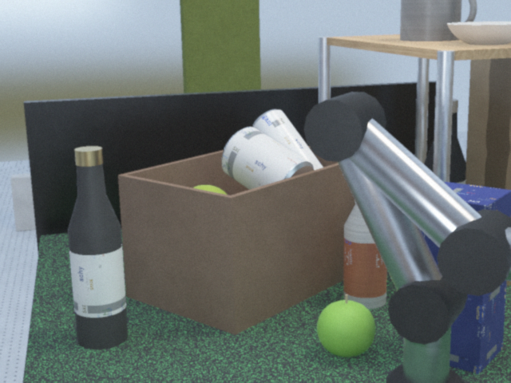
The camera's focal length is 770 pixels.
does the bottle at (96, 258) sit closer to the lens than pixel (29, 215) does yep
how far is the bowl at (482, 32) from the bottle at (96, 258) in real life 572 mm
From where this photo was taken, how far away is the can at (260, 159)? 1000 mm
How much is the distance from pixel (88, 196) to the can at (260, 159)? 240 mm
